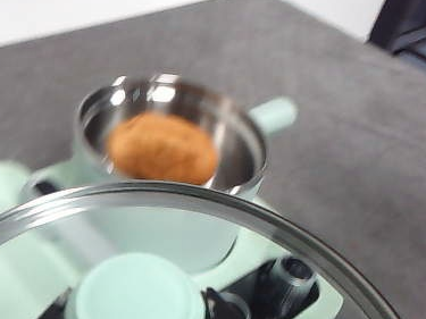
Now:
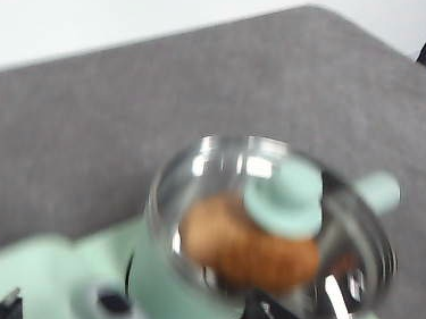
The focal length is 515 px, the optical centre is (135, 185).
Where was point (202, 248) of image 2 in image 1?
[124, 156]
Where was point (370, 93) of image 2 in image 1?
[302, 59]
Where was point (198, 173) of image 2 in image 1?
[116, 103]
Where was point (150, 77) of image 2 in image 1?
[101, 54]
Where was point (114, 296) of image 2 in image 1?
[45, 182]
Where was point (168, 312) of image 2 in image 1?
hidden
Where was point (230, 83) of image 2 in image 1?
[174, 56]
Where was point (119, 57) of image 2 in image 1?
[74, 39]
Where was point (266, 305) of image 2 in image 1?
on the gripper
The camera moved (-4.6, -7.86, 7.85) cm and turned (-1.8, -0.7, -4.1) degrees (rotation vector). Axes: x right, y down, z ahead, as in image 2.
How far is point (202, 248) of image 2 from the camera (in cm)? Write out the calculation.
Match in image 1: (124, 156)
Lens distortion: small
Without the rotation = (124, 156) rotated by (1.8, 0.7, 4.1) degrees = (133, 139)
Shift in y = 139 - 248 = -109 px
Pixels from centre = 139 - 185 = -46 px
Depth = (focal length · move down - pixels from centre · move ahead) / shift = (515 · (-7.86) - (-46) · 7.85) / (-109) = (-4047.9 - (-361.1)) / (-109) = -3686.8 / (-109) = 33.8 cm
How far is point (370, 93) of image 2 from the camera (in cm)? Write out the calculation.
Match in image 1: (302, 59)
Lens distortion: small
Without the rotation = (302, 59) rotated by (1.8, 0.7, 4.1) degrees = (320, 54)
Shift in x = 320 - 370 = -50 px
Pixels from centre = 320 - 135 = 185 px
Depth = (focal length · move right - pixels from centre · move ahead) / shift = (515 · (-4.6) - 185 · 7.85) / (-50) = (-2369 - 1452.25) / (-50) = -3821.25 / (-50) = 76.4 cm
